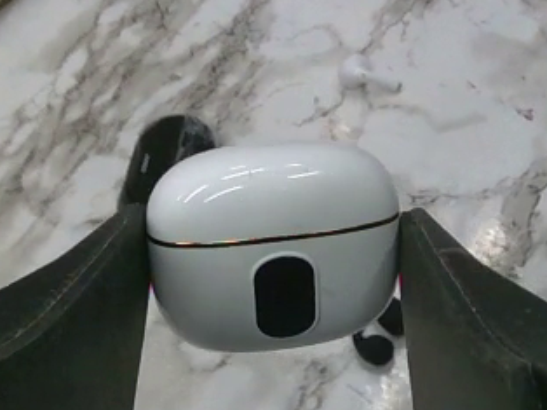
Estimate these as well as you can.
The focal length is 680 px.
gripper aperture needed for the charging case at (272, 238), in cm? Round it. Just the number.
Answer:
5
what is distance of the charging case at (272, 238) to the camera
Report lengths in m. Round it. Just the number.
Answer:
0.13
